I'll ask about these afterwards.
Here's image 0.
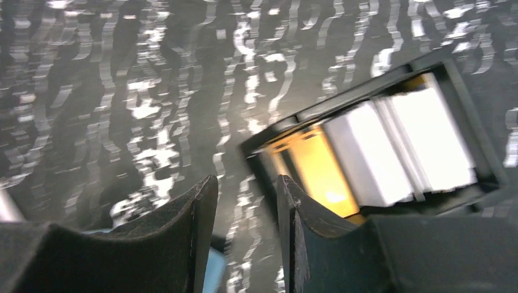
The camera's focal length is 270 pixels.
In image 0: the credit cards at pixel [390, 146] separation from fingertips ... 13.5 centimetres
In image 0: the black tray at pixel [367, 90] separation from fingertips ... 11.5 centimetres
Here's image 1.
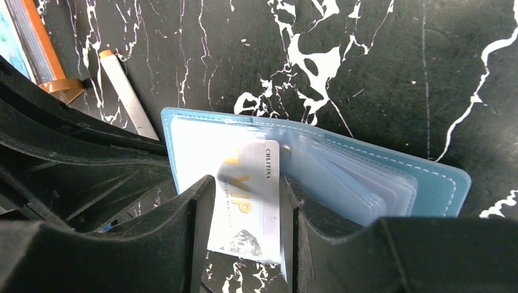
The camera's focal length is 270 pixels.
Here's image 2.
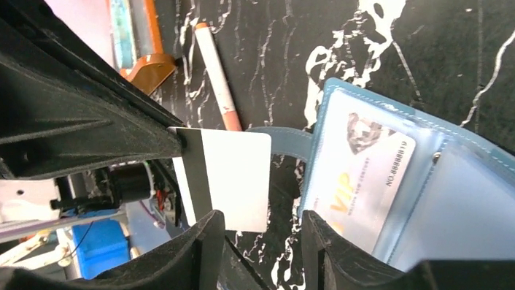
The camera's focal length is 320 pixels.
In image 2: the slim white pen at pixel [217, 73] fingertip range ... 18.4 centimetres
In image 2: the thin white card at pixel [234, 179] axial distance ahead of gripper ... 3.1 centimetres
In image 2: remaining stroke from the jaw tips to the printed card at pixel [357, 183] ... 2.9 centimetres
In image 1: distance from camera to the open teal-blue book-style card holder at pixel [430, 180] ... 10.7 centimetres
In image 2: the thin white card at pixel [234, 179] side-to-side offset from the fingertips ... 1.6 centimetres to the left
